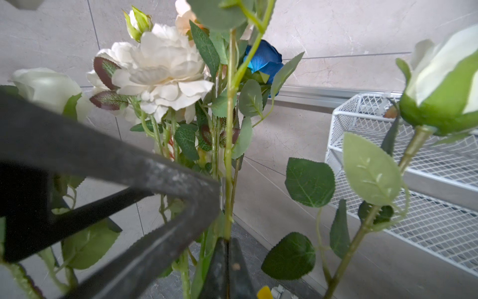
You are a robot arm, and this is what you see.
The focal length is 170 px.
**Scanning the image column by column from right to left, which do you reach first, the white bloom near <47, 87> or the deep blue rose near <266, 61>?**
the deep blue rose

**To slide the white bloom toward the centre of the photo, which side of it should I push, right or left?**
left

